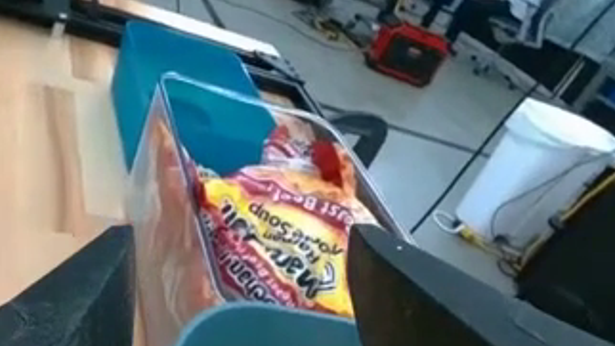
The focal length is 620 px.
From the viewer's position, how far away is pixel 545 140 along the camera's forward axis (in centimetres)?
261.2

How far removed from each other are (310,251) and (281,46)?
335.9 centimetres

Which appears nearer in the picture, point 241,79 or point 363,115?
point 241,79

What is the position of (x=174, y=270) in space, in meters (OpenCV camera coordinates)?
(-0.075, 0.054, 0.341)

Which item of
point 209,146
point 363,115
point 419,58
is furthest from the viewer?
point 419,58

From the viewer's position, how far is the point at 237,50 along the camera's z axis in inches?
32.43

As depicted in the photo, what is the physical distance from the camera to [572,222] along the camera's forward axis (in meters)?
2.448

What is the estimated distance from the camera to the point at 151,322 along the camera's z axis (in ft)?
1.226

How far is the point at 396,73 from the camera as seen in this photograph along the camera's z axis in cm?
416.2

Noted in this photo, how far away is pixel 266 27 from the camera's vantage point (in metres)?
3.782

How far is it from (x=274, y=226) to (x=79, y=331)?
28.9 cm

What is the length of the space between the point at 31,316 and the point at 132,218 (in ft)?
1.273

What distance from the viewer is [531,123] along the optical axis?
266.1 centimetres

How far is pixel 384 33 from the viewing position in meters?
4.012

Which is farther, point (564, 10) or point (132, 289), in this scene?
point (564, 10)

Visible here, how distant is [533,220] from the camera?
2848 mm

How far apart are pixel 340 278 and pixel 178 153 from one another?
117mm

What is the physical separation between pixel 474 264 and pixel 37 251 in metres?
2.415

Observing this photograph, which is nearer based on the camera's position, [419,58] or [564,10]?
[419,58]

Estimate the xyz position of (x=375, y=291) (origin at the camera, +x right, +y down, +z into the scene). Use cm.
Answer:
(0.9, 1.7, 9.6)

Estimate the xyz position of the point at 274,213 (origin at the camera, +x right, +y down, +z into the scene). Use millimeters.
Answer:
(-21, 23, 361)

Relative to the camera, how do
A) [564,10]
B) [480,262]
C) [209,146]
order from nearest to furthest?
[209,146] < [480,262] < [564,10]

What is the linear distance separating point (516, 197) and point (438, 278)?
2794 millimetres
